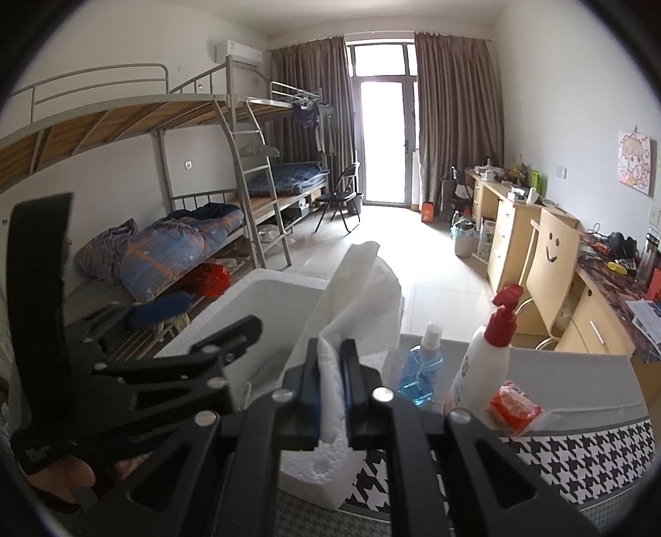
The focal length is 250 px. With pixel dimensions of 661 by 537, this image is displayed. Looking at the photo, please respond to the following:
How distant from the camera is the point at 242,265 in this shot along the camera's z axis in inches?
86.67

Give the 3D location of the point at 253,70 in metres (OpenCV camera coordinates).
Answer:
(-1.131, -3.049, 2.581)

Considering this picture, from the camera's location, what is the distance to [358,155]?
3305 mm

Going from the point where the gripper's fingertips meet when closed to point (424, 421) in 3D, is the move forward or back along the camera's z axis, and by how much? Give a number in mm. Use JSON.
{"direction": "back", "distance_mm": 63}

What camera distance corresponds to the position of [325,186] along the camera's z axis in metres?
3.40

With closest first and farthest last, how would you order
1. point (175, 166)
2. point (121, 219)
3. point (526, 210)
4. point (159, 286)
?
point (159, 286) < point (526, 210) < point (121, 219) < point (175, 166)

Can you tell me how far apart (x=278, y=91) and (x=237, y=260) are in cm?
186.3

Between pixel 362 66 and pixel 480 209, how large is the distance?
2643 mm

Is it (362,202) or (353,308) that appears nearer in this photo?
(353,308)

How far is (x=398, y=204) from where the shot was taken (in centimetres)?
355.7

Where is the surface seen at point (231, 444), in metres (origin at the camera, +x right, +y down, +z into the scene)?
(-0.030, 0.049, 0.060)

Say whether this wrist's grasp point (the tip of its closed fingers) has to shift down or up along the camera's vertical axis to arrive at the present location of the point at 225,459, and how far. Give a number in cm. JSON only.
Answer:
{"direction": "down", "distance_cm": 1.8}

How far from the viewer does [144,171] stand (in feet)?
5.52

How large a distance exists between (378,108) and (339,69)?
32.00 inches

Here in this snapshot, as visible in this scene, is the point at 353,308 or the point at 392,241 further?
the point at 392,241

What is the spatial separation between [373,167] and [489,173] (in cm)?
185.6

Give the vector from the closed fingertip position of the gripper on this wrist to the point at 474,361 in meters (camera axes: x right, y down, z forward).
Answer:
(0.128, 0.036, 0.066)

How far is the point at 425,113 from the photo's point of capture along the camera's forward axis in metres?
2.62

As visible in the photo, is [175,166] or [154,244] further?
[175,166]

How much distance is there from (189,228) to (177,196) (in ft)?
3.70

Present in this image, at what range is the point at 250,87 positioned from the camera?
2711 mm

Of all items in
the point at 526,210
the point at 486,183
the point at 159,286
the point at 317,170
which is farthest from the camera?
the point at 317,170

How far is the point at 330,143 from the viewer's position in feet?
10.21

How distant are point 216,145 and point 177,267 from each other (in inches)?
85.42

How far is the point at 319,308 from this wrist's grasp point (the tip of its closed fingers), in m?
0.03

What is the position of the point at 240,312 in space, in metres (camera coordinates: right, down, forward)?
(-0.094, 0.031, 0.248)

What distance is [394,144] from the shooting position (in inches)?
123.64
